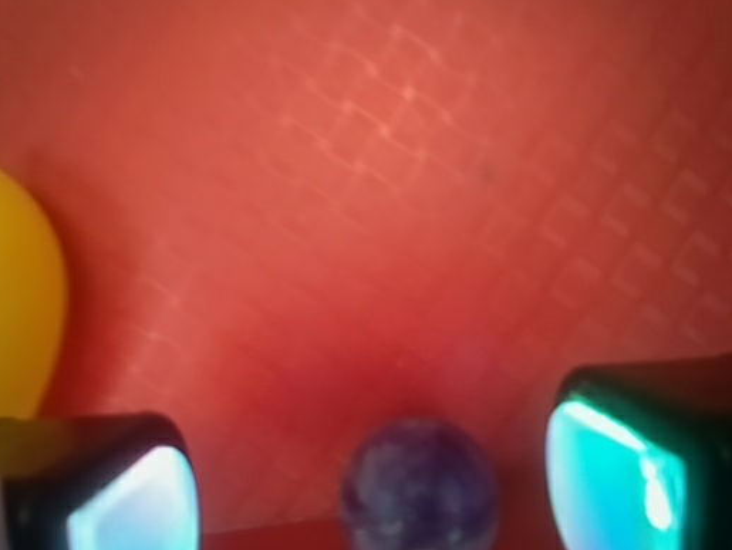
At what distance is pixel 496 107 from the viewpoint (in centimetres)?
8.6

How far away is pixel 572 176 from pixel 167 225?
0.078 m

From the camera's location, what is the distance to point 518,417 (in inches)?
3.41

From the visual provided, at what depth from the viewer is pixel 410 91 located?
3.44 inches

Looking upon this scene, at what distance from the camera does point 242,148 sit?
90 mm

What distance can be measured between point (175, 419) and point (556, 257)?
0.261 feet

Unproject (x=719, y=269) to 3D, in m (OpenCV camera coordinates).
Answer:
(0.066, -0.001, 0.083)

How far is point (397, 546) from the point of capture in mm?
65

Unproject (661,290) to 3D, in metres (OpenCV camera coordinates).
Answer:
(0.055, 0.003, 0.084)

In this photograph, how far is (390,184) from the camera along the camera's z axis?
3.46 inches

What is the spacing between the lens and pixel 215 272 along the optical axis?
0.091m

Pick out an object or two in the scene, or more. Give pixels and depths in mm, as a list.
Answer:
- purple ball (418, 520): 66 mm

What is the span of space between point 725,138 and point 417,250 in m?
0.062

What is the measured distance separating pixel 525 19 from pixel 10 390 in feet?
0.375

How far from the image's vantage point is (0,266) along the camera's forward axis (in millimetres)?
74
